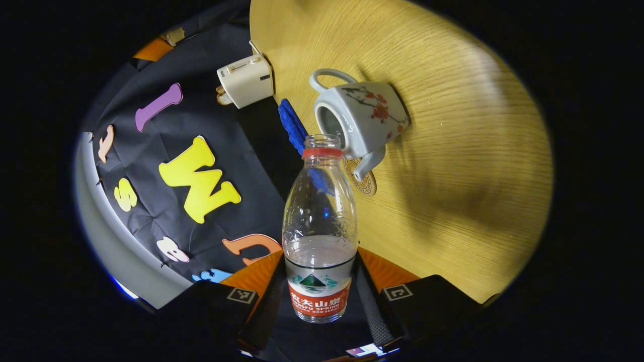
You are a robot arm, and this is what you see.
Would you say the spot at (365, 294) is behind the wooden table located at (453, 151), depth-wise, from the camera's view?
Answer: no
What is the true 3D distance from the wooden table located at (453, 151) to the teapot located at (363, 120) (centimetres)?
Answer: approximately 9.3cm
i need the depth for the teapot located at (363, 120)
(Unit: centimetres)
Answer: approximately 11.1cm
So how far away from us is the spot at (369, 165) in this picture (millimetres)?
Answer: approximately 160mm
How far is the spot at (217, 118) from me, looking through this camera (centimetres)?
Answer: approximately 47.7cm
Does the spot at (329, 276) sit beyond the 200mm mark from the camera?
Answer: no
